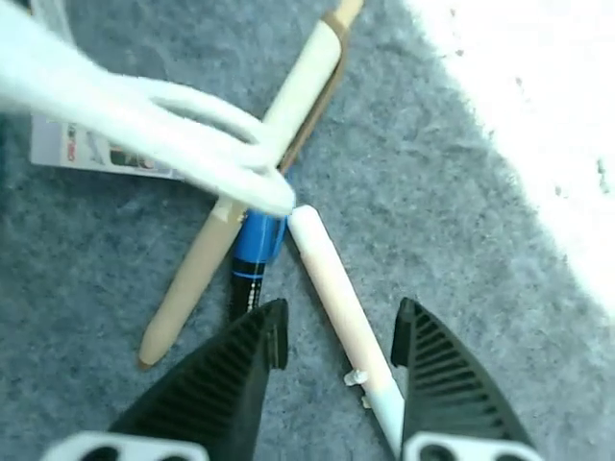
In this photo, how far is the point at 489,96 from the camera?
0.493 ft

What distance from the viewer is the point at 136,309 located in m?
0.157

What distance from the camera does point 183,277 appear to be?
0.143 m

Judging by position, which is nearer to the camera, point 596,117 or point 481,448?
point 481,448

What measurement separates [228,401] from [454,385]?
0.154 feet

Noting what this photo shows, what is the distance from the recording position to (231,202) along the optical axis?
0.442 ft

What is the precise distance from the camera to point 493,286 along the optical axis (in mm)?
161

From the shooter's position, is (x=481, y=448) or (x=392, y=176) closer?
(x=481, y=448)

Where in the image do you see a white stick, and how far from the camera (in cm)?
(327, 274), 14.9 cm

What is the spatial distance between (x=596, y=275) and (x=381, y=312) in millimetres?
82

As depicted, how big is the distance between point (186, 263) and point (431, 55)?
10.8cm

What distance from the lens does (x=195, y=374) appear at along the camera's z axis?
0.308 ft

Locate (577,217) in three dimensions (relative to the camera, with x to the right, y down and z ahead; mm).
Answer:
(95, -5, 159)

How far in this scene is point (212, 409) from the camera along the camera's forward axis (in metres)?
0.086

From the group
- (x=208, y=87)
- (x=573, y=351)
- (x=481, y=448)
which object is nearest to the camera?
(x=481, y=448)

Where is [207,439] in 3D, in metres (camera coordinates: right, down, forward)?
(-0.020, 0.038, 0.079)

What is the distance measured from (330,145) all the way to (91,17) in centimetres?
8.8

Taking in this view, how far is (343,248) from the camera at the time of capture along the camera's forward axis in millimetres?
156
